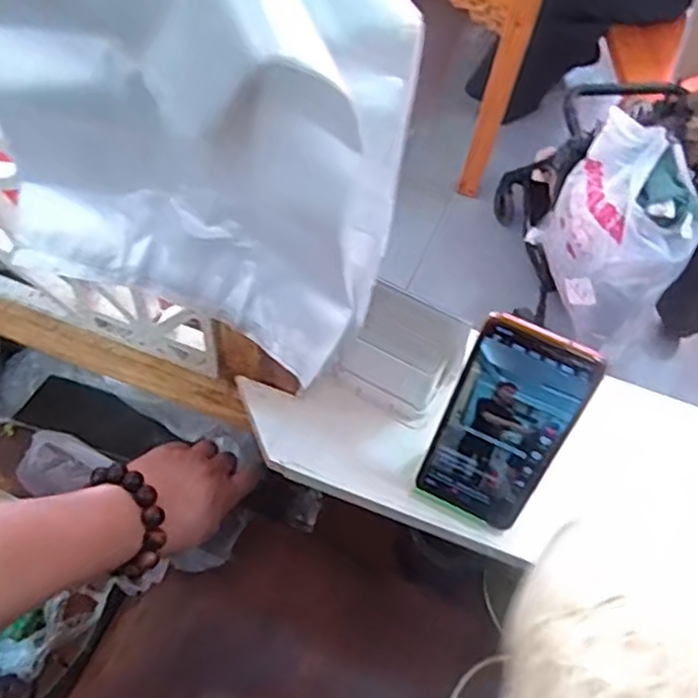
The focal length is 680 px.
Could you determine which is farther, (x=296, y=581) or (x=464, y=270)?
(x=464, y=270)

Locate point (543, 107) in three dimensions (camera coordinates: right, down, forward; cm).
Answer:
(63.3, -78.3, 222.2)

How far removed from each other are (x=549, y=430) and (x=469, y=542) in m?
0.117

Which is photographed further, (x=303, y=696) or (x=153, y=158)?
(x=303, y=696)

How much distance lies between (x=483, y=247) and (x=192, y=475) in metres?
1.573

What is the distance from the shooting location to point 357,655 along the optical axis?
0.632 meters

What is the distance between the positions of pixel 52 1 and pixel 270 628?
0.542 meters

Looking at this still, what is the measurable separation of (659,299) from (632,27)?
0.943m

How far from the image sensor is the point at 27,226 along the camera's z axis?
375mm

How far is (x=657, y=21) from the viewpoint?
1.815 m

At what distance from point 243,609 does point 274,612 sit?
0.030 metres

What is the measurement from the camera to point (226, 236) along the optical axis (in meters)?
0.360

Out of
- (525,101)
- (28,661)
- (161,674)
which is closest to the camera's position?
(28,661)

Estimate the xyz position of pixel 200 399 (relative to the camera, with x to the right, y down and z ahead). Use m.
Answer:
(-0.136, 0.046, 0.624)

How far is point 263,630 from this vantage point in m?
0.635

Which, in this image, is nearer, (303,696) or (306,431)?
(306,431)

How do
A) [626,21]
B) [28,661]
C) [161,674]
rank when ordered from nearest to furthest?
[28,661] → [161,674] → [626,21]

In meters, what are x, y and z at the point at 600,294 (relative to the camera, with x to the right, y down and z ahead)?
(0.478, -0.102, 1.295)

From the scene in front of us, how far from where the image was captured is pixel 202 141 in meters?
0.327

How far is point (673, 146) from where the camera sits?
1188 mm

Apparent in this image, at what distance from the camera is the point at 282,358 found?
0.369 meters

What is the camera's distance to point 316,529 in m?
0.708

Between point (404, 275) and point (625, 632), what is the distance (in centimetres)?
162.6
